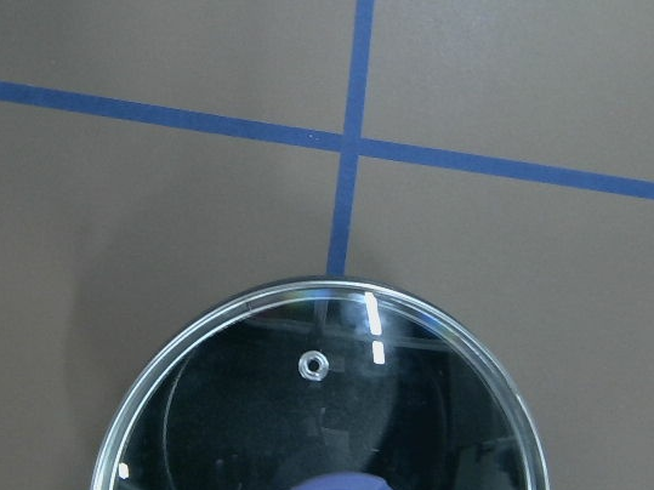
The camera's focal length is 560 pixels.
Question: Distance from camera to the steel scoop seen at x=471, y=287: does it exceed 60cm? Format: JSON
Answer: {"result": null}

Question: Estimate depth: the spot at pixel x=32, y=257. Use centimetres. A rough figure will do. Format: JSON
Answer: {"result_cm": 29}

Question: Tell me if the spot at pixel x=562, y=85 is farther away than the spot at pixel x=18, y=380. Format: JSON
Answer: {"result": true}

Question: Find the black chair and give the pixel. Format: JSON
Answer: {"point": null}

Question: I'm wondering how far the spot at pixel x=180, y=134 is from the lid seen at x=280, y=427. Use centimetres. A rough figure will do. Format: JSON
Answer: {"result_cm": 16}

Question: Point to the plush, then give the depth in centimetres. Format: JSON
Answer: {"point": null, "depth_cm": null}

